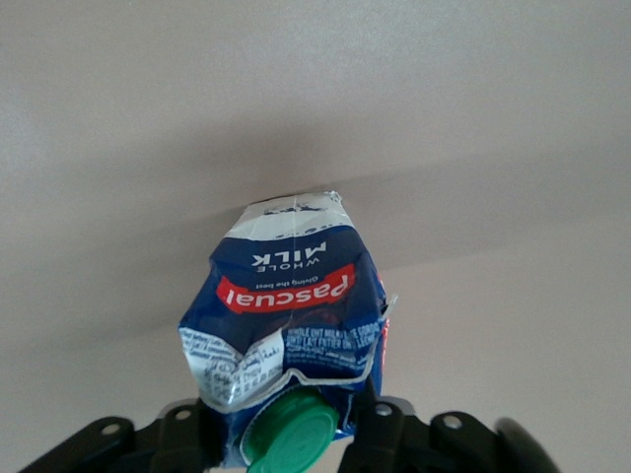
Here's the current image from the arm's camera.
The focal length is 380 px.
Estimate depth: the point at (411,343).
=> 345 millimetres, roughly.
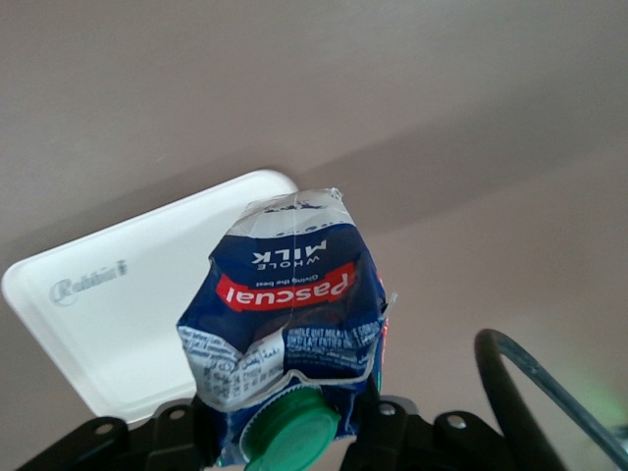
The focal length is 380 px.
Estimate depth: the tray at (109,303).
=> 387 millimetres, roughly.
